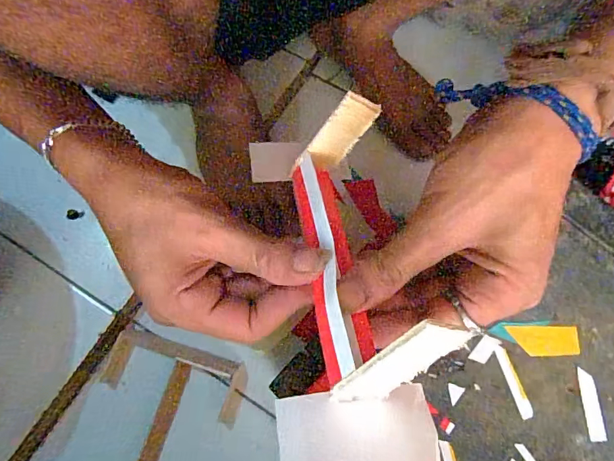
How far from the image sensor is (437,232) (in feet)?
0.634

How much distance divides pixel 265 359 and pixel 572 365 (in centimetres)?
30.3

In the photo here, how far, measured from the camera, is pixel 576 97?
0.179 metres

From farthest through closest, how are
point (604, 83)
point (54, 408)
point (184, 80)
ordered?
1. point (54, 408)
2. point (184, 80)
3. point (604, 83)

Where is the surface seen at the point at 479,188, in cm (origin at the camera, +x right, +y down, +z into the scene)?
(7.3, -1.8, 18.4)

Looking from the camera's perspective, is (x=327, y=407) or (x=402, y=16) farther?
(x=402, y=16)

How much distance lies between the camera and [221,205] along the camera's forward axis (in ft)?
0.746

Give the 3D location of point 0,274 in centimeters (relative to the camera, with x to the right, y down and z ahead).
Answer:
(-35.9, 5.1, 51.1)

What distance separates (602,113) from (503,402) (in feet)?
0.652

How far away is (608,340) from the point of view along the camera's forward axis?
30.4 centimetres

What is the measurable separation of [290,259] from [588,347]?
23.2cm

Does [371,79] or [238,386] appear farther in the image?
[371,79]

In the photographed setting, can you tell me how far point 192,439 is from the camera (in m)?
0.463

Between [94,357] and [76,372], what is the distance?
0.022m

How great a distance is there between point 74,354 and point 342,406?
0.395m

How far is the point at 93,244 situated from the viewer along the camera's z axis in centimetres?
51.3

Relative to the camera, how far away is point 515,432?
28.7 cm

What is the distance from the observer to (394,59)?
55.8 cm

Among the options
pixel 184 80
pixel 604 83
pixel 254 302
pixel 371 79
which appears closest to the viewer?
pixel 604 83

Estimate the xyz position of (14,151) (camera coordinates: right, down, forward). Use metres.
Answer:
(-0.344, -0.092, 0.512)

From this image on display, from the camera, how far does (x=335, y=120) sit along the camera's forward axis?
24.4 centimetres

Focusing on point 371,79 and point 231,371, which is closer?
point 231,371

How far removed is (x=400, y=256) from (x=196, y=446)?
0.373 metres
